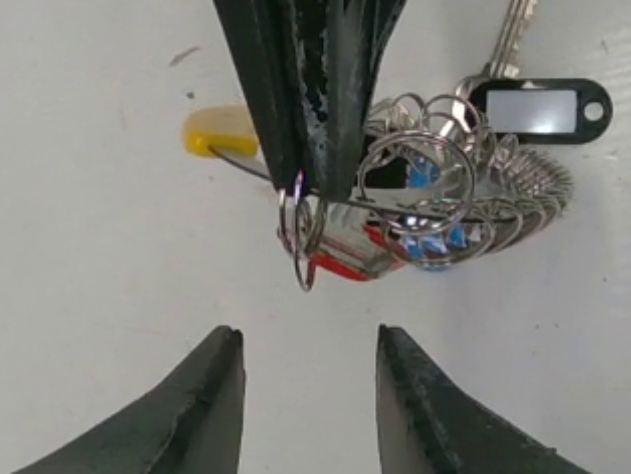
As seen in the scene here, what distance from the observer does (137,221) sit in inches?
13.77

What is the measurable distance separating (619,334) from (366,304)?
93 millimetres

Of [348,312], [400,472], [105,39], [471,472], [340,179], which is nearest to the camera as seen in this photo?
[471,472]

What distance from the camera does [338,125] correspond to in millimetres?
128

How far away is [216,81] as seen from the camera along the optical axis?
12.76 inches

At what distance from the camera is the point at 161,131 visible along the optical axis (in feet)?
1.109

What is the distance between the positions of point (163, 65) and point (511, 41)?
145 mm

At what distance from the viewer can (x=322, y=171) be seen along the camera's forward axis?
0.133 metres

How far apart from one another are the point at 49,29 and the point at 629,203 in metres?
0.257

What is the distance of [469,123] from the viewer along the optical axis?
280mm

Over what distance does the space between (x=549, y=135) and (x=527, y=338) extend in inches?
2.88

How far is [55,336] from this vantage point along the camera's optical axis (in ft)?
1.240

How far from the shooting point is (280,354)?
1.078 feet

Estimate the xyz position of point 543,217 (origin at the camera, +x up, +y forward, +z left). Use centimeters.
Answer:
(0.7, 27.3, -7.9)

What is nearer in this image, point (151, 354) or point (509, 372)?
point (509, 372)

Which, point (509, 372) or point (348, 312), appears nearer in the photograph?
point (509, 372)

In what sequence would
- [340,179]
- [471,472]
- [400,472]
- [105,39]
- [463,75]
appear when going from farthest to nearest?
[105,39] → [463,75] → [340,179] → [400,472] → [471,472]

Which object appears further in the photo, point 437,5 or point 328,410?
point 328,410

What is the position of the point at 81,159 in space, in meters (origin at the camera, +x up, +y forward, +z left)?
(0.035, 0.358, 0.106)

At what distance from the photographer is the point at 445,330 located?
29.8cm

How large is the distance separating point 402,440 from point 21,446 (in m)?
0.346

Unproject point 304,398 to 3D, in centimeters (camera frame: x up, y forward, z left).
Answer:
(-6.7, 32.7, 0.5)

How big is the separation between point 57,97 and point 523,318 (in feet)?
0.743
